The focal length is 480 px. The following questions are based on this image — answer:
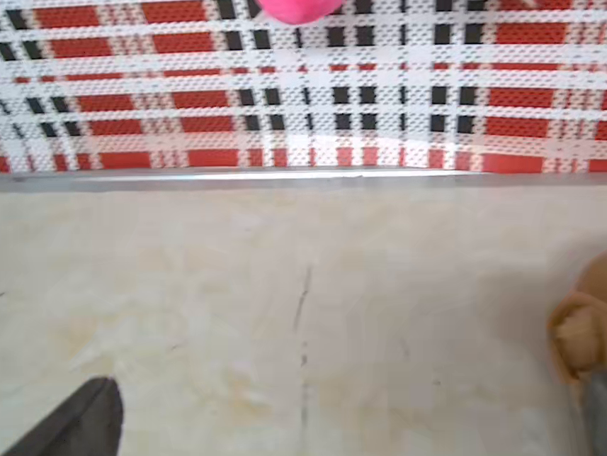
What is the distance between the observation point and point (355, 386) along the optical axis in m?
0.368

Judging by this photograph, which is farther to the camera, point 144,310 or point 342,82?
point 342,82

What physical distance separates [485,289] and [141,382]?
0.284 m

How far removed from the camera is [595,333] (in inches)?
9.79

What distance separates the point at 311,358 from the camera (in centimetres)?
38.9

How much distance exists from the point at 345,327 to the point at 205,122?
0.297 metres

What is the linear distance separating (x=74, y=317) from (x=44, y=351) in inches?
1.27

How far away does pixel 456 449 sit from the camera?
1.084 ft

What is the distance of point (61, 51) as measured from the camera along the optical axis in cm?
52.5

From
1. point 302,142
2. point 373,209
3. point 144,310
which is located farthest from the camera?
point 302,142

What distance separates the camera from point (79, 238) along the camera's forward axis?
52.0 centimetres

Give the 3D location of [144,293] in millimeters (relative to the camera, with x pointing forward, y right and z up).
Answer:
(458, -140, -50)

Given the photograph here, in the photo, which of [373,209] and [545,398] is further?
[373,209]

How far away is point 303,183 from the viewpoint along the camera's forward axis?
54.6 centimetres

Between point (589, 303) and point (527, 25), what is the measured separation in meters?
0.283

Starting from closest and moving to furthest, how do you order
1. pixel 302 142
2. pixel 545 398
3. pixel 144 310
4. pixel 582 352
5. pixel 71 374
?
pixel 582 352 → pixel 545 398 → pixel 71 374 → pixel 144 310 → pixel 302 142

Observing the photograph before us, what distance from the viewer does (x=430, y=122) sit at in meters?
0.520

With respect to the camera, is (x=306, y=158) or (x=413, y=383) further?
(x=306, y=158)

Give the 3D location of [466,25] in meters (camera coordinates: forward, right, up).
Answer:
(0.436, 0.162, 0.186)

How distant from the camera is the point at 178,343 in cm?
41.6

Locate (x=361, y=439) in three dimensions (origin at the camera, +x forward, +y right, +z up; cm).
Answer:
(34.3, 4.1, -12.9)

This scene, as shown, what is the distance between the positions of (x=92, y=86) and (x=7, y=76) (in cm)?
9.6

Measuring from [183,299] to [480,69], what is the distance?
357 mm
